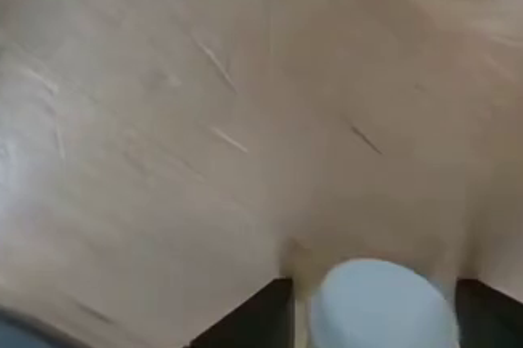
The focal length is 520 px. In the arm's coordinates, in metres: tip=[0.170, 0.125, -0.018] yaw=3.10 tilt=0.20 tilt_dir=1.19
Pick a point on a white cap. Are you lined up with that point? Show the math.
White cap: at (377, 337)
Going straight down, the gripper lands at: (385, 302)
Error right in the picture ≈ -0.002 m
Error up in the picture ≈ 0.003 m
Picture right, in the arm's axes = (cos(yaw), sin(yaw)) = (cos(3.10), sin(3.10)) = (-0.999, 0.042)
Picture up, in the arm's axes = (-sin(yaw), cos(yaw)) = (-0.042, -0.999)
Move = error right × picture right + error up × picture up = -0.002 × (-0.999, 0.042) + 0.003 × (-0.042, -0.999) = (0.002, -0.003) m
Goal = tip + move = (0.170, 0.125) + (0.002, -0.003) = (0.172, 0.122) m
Distance to move = √(0.002² + (-0.003)²) = 0.004 m
Lined up (within 0.02 m)? 0.004 < 0.02, so yes
